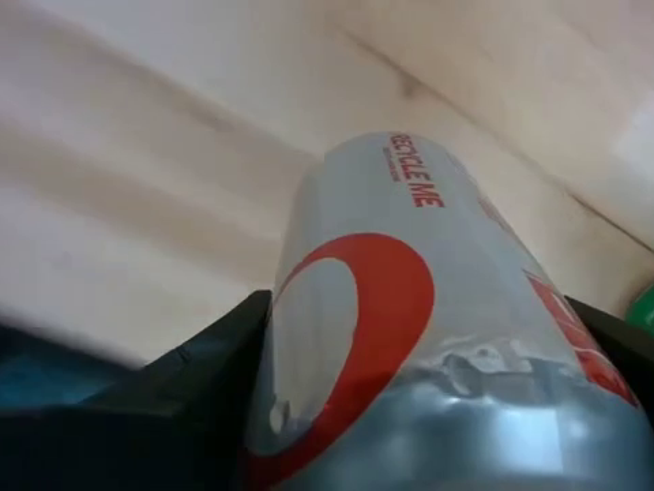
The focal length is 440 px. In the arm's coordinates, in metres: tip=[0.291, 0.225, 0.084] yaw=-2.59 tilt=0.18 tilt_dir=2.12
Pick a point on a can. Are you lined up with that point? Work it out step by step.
Can: pixel (442, 386)
Spot straight below the gripper: (413, 176)
Error right in the picture ≈ -0.004 m
Error up in the picture ≈ 0.028 m (measured parallel to the ground, though from here the point appears below the landing spot)
Picture right, in the arm's axes = (cos(yaw), sin(yaw)) = (cos(-2.59), sin(-2.59)) = (-0.852, -0.524)
Picture up, in the arm's axes = (-sin(yaw), cos(yaw)) = (0.524, -0.852)
Move = error right * picture right + error up * picture up = -0.004 * (-0.852, -0.524) + 0.028 * (0.524, -0.852) = (0.018, -0.022) m
Goal = tip + move = (0.291, 0.225) + (0.018, -0.022) = (0.309, 0.203) m
Distance to move = sqrt(0.018^2 + (-0.022)^2) = 0.028 m
Lined up (within 0.02 m)? 0.028 >= 0.02, so no
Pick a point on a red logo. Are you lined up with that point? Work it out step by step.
Red logo: pixel (387, 266)
Spot straight below the gripper: (413, 176)
Error right in the picture ≈ -0.010 m
Error up in the picture ≈ 0.031 m (measured parallel to the ground, though from here the point appears below the landing spot)
Picture right, in the arm's axes = (cos(yaw), sin(yaw)) = (cos(-2.59), sin(-2.59)) = (-0.852, -0.524)
Picture up, in the arm's axes = (-sin(yaw), cos(yaw)) = (0.524, -0.852)
Move = error right * picture right + error up * picture up = -0.010 * (-0.852, -0.524) + 0.031 * (0.524, -0.852) = (0.025, -0.021) m
Goal = tip + move = (0.291, 0.225) + (0.025, -0.021) = (0.316, 0.204) m
Distance to move = sqrt(0.025^2 + (-0.021)^2) = 0.033 m
Lined up (within 0.02 m)? 0.033 >= 0.02, so no
